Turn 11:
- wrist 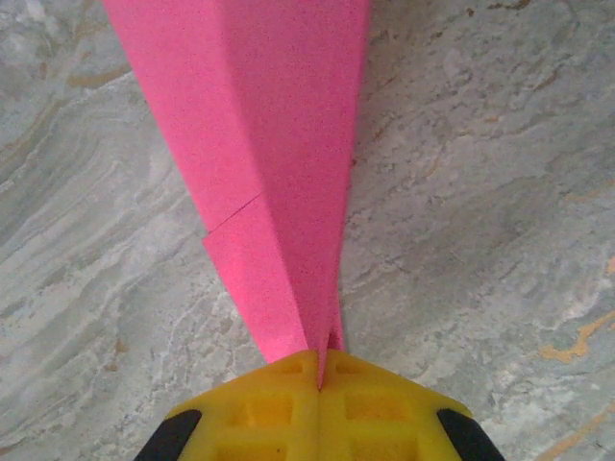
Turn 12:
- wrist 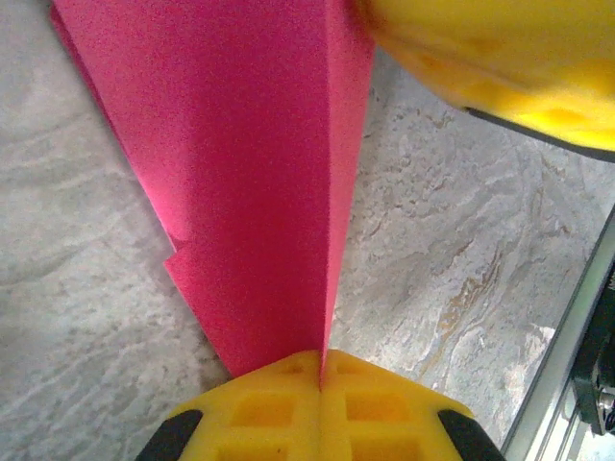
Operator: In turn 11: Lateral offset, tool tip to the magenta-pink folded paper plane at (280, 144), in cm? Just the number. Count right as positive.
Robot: -1.1
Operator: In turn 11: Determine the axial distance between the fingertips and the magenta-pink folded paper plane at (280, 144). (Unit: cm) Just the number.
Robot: 3.7
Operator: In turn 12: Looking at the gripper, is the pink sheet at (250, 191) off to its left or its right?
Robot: left
